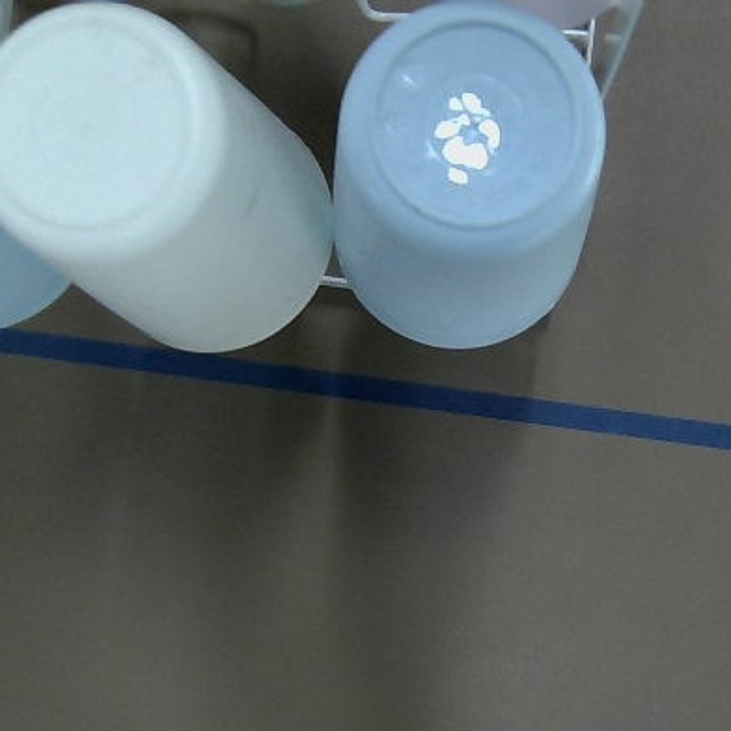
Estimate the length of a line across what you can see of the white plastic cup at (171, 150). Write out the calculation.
Physical span: about 5.7 cm
Edge pixels: (73, 278), (230, 76)
Span in pixels = sqrt((230 - 73)^2 + (278 - 76)^2) = 256 px
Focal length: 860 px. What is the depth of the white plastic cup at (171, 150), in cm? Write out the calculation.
Distance = focal length * physical span / span in pixels = 860 * 5.7 / 256 = 19.1 cm
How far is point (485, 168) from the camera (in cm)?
18.1
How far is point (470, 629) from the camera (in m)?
0.35
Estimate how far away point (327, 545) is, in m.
0.34
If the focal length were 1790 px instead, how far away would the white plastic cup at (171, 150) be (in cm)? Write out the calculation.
Distance = focal length * physical span / span in pixels = 1790 * 5.7 / 256 = 39.9 cm
